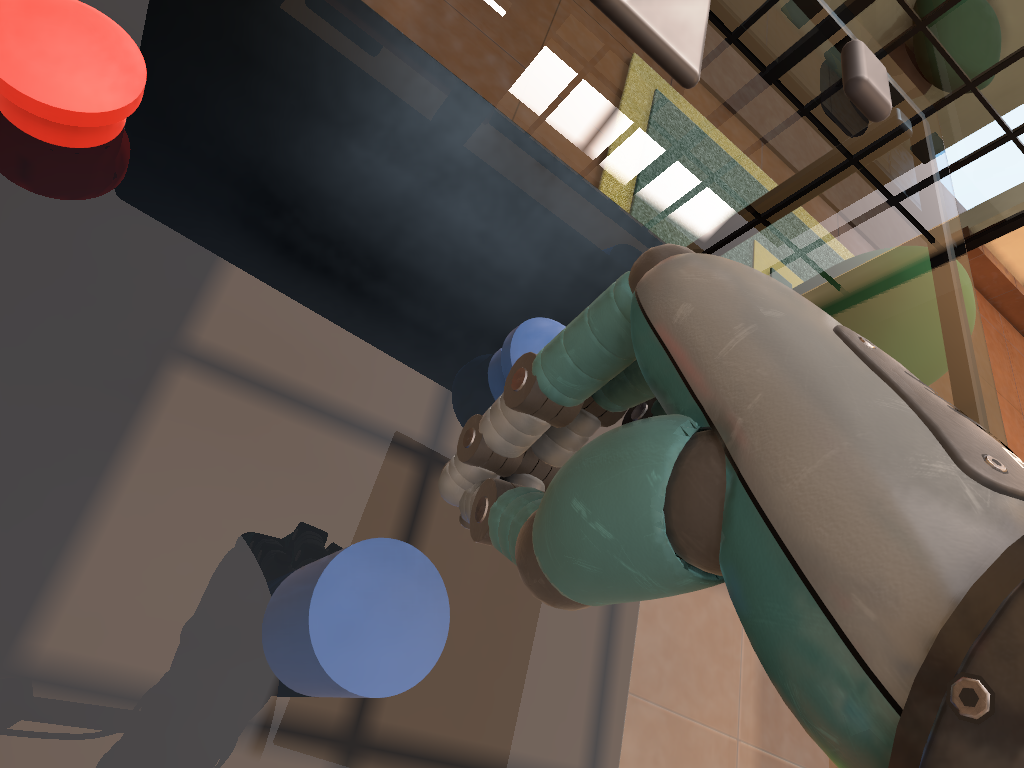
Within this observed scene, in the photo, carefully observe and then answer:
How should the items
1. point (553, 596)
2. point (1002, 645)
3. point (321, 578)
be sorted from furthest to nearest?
point (321, 578) → point (553, 596) → point (1002, 645)

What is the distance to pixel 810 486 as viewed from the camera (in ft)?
0.263

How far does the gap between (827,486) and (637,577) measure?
0.121 ft

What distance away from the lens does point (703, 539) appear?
94mm

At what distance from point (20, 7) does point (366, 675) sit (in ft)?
0.835

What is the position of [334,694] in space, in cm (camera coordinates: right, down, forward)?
(-5.7, 9.9, 21.0)

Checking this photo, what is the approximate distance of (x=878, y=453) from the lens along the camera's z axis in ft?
0.261

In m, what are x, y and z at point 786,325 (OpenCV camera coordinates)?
(0.043, -0.009, 0.104)

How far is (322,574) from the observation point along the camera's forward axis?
0.203m

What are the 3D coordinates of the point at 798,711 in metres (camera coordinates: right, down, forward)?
(0.034, 0.039, 0.079)

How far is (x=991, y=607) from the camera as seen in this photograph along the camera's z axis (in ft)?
0.203

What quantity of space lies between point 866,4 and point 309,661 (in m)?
2.863

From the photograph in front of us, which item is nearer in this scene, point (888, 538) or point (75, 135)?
point (888, 538)

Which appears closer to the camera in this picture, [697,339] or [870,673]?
[870,673]

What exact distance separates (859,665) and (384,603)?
166 millimetres

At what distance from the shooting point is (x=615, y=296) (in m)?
0.145

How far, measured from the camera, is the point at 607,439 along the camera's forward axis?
111mm

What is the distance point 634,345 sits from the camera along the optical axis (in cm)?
12.7

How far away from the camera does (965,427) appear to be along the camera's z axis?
0.087 m

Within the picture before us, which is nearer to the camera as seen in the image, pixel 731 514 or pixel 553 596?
pixel 731 514

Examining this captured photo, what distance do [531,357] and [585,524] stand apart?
0.068 metres

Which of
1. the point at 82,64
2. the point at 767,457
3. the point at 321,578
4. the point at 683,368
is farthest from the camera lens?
the point at 82,64
